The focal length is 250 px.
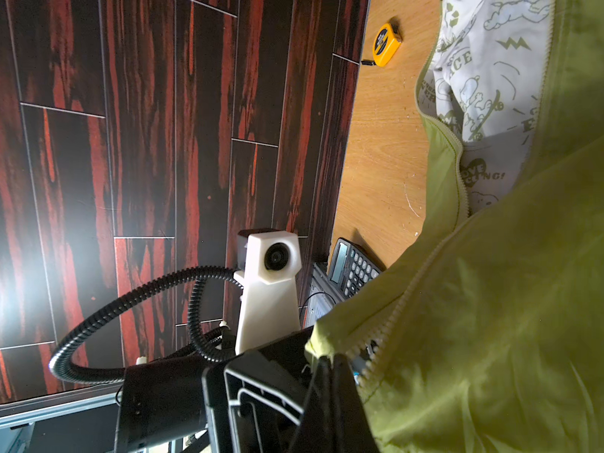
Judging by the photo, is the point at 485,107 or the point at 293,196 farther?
the point at 293,196

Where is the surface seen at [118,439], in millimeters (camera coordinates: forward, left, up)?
(182, 119, -131)

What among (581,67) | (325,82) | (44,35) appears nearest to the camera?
(581,67)

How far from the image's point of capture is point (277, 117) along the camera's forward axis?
627 millimetres

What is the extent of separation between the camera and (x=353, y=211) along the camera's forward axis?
592 mm

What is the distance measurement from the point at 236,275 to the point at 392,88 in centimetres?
45.1

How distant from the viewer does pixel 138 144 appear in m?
0.556

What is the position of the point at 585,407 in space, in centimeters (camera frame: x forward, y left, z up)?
(14.4, -18.3, -11.0)

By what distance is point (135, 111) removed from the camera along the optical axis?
53.6cm

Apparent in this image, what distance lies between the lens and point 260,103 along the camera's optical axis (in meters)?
0.605

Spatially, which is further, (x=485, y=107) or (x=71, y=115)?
(x=71, y=115)

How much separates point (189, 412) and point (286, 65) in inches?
24.81

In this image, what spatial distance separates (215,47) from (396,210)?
1.595 ft

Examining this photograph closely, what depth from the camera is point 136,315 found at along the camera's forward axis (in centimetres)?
65.9

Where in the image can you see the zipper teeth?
[385, 331]

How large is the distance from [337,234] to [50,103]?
0.605 metres

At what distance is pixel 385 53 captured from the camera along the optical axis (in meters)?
0.463

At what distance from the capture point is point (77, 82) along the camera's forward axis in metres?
0.499
